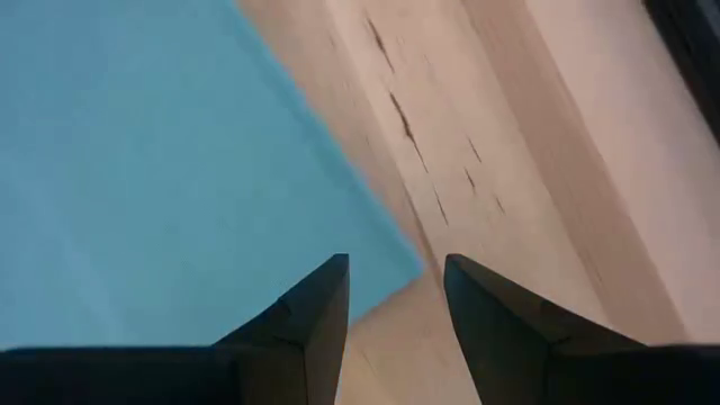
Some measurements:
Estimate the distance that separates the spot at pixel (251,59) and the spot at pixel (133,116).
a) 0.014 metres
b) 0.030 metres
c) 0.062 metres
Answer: c
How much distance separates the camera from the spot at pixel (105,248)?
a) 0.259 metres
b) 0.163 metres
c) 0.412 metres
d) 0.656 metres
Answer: b
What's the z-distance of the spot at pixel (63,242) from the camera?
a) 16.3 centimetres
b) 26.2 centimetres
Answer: a
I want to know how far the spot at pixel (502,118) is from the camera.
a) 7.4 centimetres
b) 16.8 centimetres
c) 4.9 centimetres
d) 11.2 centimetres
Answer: b
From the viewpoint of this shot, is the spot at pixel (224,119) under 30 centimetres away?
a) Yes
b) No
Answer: a
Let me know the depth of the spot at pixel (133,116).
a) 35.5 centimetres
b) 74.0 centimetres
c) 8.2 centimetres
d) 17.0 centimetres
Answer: d
